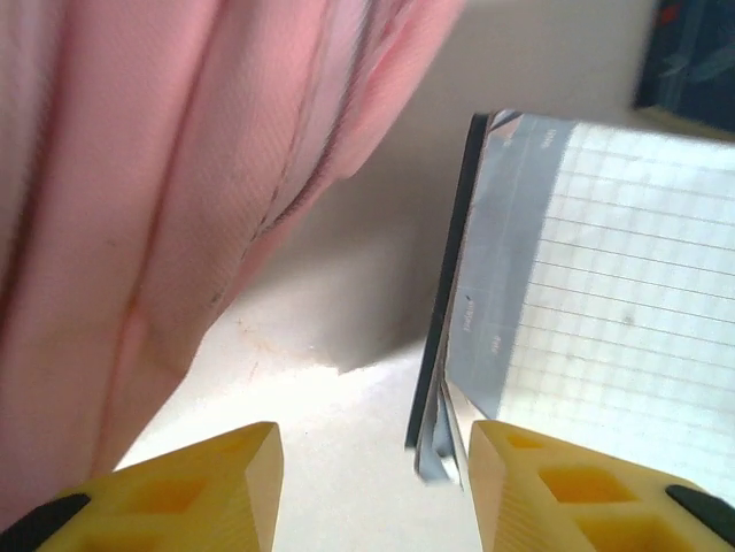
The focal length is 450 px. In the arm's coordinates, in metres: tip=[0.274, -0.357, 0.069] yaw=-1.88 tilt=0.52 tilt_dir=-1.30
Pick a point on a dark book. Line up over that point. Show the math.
Dark book: pixel (687, 77)
Spot straight below the gripper: (304, 364)
Offset right in the image: about 0.153 m
Offset up in the image: about 0.094 m
Image right, in the arm's axes = (cos(yaw), sin(yaw)) = (cos(-1.88), sin(-1.88)) = (-0.304, -0.953)
Image up, in the arm's axes = (-sin(yaw), cos(yaw)) = (0.953, -0.304)
Move = offset right * image right + offset up * image up = 0.153 * (-0.304, -0.953) + 0.094 * (0.953, -0.304) = (0.043, -0.174) m
Target = tip + move = (0.274, -0.357) + (0.043, -0.174) = (0.317, -0.531) m
Length of the move = sqrt(0.043^2 + (-0.174)^2) = 0.179 m
Lined up to begin with (within 0.02 m)? 0.179 >= 0.02, so no
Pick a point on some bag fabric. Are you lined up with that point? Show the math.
Bag fabric: pixel (123, 267)
Spot straight below the gripper: (304, 364)
Offset right in the image: about -0.046 m
Offset up in the image: about 0.035 m
Image right, in the arm's axes = (cos(yaw), sin(yaw)) = (cos(-1.88), sin(-1.88)) = (-0.304, -0.953)
Image up, in the arm's axes = (-sin(yaw), cos(yaw)) = (0.953, -0.304)
Move = offset right * image right + offset up * image up = -0.046 * (-0.304, -0.953) + 0.035 * (0.953, -0.304) = (0.047, 0.033) m
Target = tip + move = (0.274, -0.357) + (0.047, 0.033) = (0.321, -0.324) m
Length of the move = sqrt(0.047^2 + 0.033^2) = 0.057 m
Lined up (within 0.02 m)? 0.057 >= 0.02, so no
